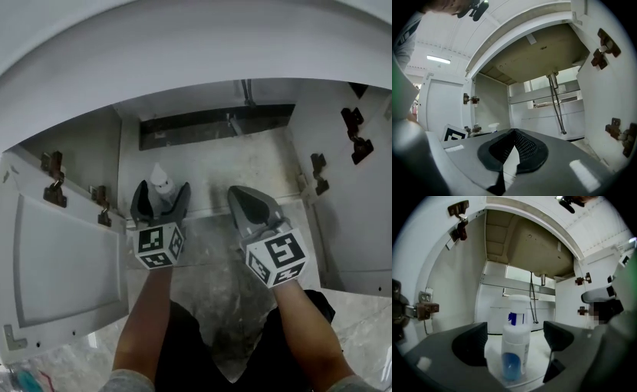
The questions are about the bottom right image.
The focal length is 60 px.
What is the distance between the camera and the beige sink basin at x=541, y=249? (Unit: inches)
10
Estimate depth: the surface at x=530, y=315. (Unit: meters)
0.55
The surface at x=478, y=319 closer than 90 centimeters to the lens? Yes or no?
Yes.
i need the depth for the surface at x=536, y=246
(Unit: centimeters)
23
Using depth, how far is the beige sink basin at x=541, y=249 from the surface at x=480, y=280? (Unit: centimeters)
46
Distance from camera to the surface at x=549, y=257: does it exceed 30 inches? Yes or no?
No.
